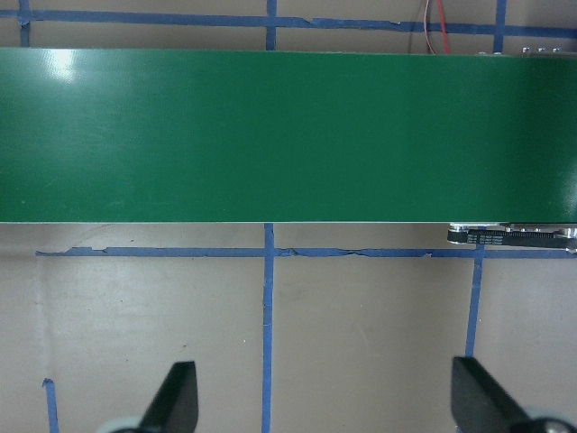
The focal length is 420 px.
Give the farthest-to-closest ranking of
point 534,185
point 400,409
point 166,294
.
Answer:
point 400,409 > point 166,294 > point 534,185

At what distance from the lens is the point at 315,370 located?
0.481 meters

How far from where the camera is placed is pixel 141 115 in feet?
1.173

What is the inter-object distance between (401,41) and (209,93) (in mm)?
208

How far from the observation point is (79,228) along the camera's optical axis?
44.0 centimetres

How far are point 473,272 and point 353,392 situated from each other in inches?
7.72

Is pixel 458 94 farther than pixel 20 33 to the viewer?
No

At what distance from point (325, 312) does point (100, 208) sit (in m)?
0.258

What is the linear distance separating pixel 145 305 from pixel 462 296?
1.166 feet

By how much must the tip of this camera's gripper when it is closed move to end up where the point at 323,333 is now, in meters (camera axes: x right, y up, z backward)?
(0.023, -0.076, -0.314)

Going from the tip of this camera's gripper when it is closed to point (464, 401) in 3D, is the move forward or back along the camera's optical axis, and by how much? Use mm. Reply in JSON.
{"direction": "back", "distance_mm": 26}

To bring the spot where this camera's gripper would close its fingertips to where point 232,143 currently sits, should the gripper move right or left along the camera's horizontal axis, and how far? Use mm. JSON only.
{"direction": "left", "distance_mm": 65}

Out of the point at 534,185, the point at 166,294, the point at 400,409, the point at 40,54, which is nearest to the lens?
the point at 40,54

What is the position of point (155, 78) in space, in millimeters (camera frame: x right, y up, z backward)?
(-117, 115, -353)

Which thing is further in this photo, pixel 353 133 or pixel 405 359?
pixel 405 359

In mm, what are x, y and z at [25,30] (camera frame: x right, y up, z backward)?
(-262, 180, -404)

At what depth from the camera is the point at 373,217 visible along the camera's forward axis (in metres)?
0.379

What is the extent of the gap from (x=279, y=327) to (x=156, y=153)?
9.21 inches

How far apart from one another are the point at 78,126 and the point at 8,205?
3.70 inches

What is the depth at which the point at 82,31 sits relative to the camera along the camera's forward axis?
40.6 cm

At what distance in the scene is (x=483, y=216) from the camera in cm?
38.4

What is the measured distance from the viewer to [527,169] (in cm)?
38.2

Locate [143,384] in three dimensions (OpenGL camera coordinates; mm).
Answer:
(-170, -194, -473)

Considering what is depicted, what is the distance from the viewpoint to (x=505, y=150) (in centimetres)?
37.9

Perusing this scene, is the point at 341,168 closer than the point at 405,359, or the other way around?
the point at 341,168

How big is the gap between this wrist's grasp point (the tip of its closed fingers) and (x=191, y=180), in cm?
24.8

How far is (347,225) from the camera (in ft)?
1.491
